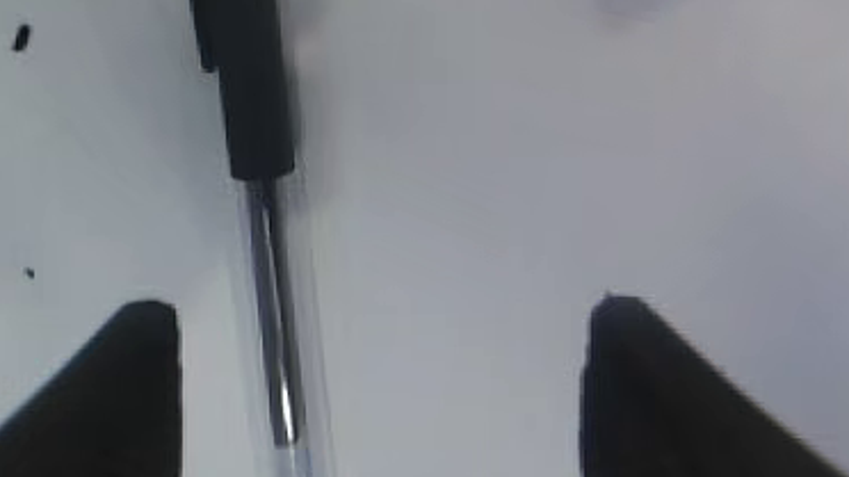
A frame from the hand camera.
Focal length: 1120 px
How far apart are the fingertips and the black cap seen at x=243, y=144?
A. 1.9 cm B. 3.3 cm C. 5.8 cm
C.
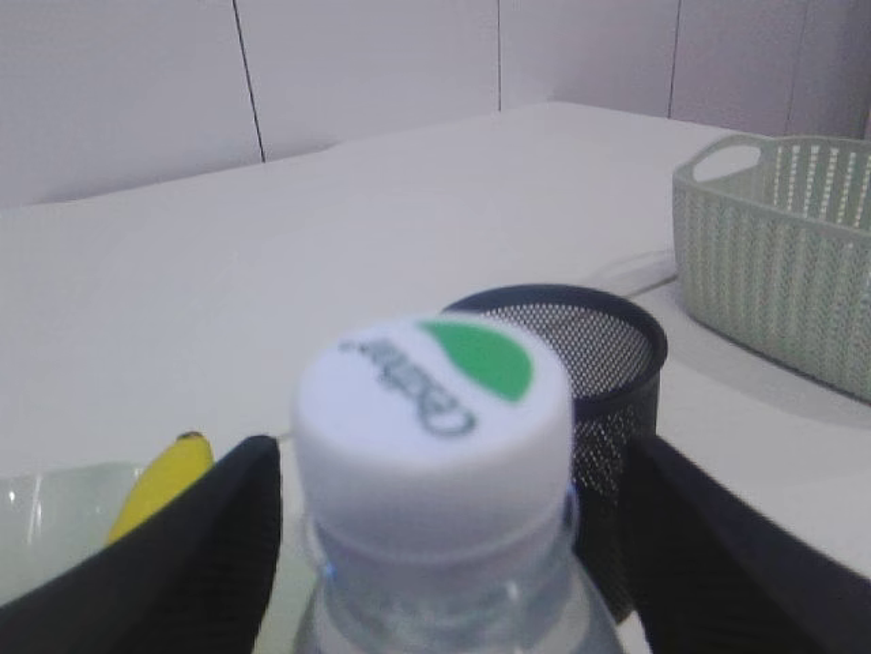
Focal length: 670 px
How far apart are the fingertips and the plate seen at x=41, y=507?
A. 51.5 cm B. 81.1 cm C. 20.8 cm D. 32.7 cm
C.
